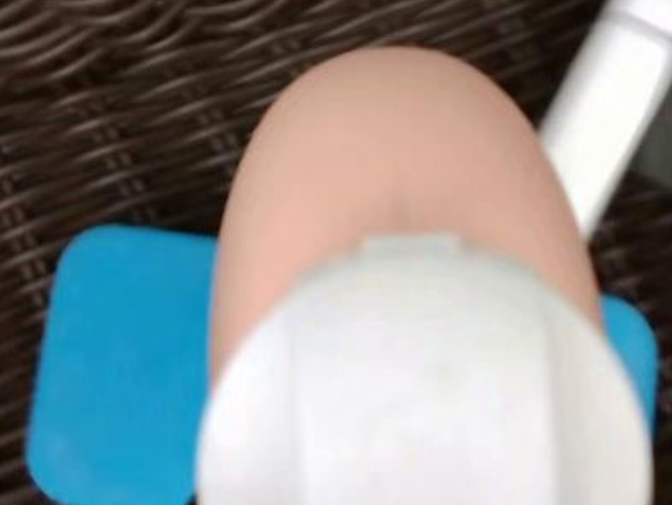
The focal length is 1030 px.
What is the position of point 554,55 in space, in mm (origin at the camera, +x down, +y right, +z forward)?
(-38, 43, 200)

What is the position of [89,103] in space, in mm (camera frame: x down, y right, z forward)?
(-29, -48, 204)

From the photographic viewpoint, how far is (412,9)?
0.199 meters

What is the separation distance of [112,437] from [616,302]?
0.088 metres

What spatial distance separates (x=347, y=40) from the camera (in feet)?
0.660

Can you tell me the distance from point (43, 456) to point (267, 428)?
114 millimetres

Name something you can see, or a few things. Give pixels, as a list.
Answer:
- white cap [421, 430]
- bottle [395, 233]

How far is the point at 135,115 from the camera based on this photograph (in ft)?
0.667

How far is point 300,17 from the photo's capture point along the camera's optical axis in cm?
20.0

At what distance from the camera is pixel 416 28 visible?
0.655 feet

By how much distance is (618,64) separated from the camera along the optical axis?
0.568 ft

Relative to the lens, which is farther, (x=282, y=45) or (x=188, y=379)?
(x=282, y=45)

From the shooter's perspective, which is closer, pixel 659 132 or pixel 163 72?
pixel 659 132

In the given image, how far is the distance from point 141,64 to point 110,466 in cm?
7.6

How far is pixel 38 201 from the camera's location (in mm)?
206

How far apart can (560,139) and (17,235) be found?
0.106 m

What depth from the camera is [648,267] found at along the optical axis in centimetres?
19.9
